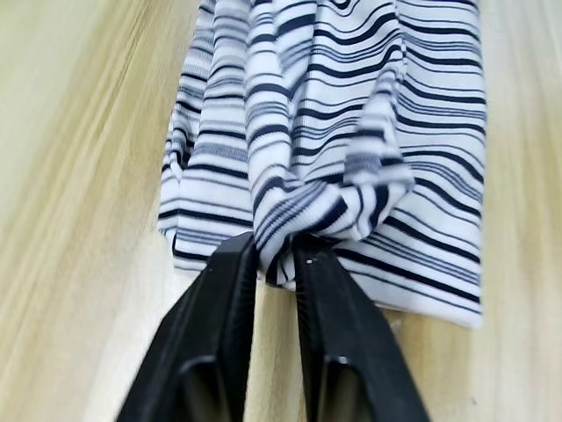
Range to the spot at pixel (275, 193)? I need it in centimeters. Return JSON.
Answer:
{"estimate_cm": 9.1}
Identify the one closer to the camera: the T-shirt located at (334, 149) or the spot at pixel (189, 100). Return JSON.
Answer:
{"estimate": "T-shirt located at (334, 149)"}
Could you estimate how far the spot at pixel (218, 137) is from the camera? I need it in centimeters. Return JSON.
Answer:
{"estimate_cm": 12.4}
Which is farther away in this picture, the spot at pixel (292, 112) or the spot at pixel (330, 203)? Return JSON.
Answer:
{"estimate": "spot at pixel (292, 112)"}
How far do you reckon the T-shirt located at (334, 149) is from the spot at pixel (189, 100)? I need it in centimeters. Return JSON.
Answer:
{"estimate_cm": 8.2}
Can you measure the spot at pixel (330, 203) to the spot at pixel (226, 130)? I need it in centimeters. Return JSON.
Answer:
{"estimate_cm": 7.1}
For the log: distance between the spot at pixel (282, 170) and the spot at pixel (218, 137)? I need it in centimeters. Return JSON.
Answer:
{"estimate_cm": 4.6}
What's the as-the-crow-flies distance from the spot at pixel (292, 112) to the spot at pixel (275, 193)? I need it in centimeters. Return JSON.
Answer:
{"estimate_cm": 4.8}
